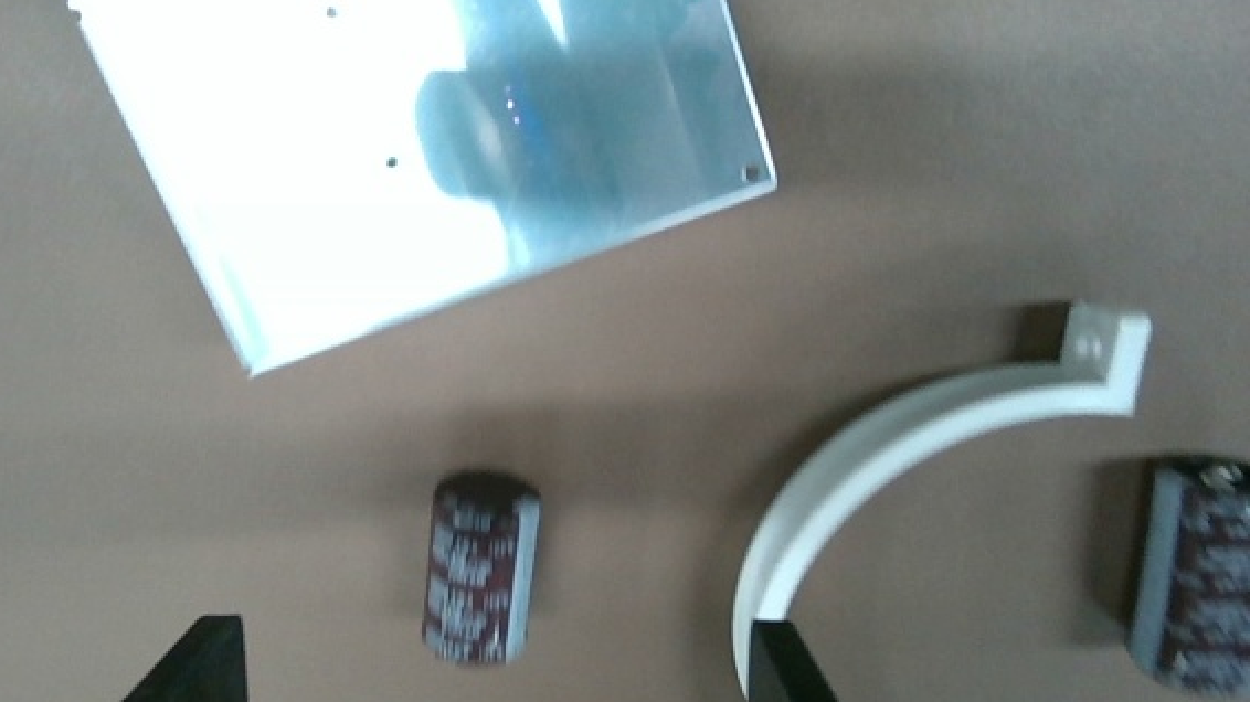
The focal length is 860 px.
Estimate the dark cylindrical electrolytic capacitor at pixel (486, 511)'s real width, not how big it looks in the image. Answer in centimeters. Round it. 3 centimeters
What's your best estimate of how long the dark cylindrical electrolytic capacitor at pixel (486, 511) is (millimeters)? 52 millimeters
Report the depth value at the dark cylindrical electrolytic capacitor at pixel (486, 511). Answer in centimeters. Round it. 23 centimeters
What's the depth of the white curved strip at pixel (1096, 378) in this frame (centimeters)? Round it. 22 centimeters
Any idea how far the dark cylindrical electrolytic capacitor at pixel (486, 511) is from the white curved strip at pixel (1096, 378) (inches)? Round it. 6 inches
